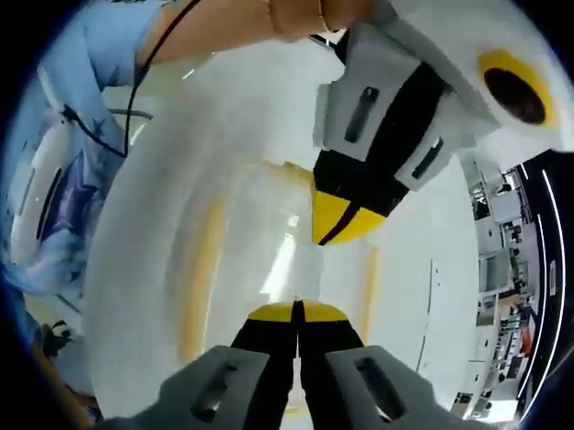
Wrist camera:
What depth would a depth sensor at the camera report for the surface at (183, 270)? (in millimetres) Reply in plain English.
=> I'd say 169 millimetres.
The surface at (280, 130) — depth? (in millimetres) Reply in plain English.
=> Depth: 266 millimetres.
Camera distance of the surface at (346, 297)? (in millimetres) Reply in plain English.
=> The depth is 232 millimetres.
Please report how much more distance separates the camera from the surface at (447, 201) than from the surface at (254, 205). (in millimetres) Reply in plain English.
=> The surface at (447, 201) is 257 millimetres farther back.
